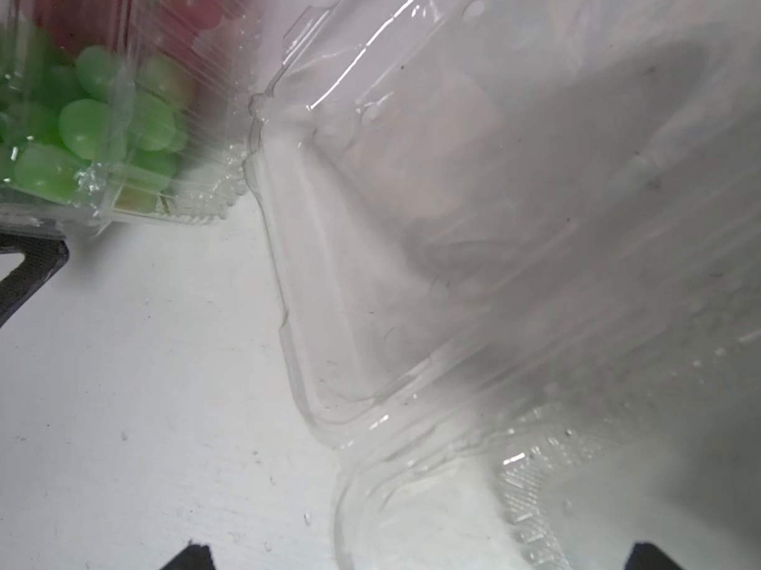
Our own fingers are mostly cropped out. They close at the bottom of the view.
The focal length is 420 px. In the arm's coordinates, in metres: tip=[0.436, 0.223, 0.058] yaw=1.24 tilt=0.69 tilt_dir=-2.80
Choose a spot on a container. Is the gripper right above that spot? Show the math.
Container: pixel (641, 198)
Where the gripper would land: (482, 507)
Offset right in the picture ≈ 0.046 m
Offset up in the picture ≈ 0.085 m
Picture right, in the arm's axes = (cos(yaw), sin(yaw)) = (cos(1.24), sin(1.24)) = (0.325, 0.946)
Picture up, in the arm's axes = (-sin(yaw), cos(yaw)) = (-0.946, 0.325)
Move = offset right · picture right + offset up · picture up = 0.046 · (0.325, 0.946) + 0.085 · (-0.946, 0.325) = (-0.065, 0.071) m
Goal = tip + move = (0.436, 0.223) + (-0.065, 0.071) = (0.371, 0.294) m
Distance to move = √((-0.065)² + 0.071²) = 0.096 m
Lined up (within 0.02 m)? 0.096 ≥ 0.02, so no
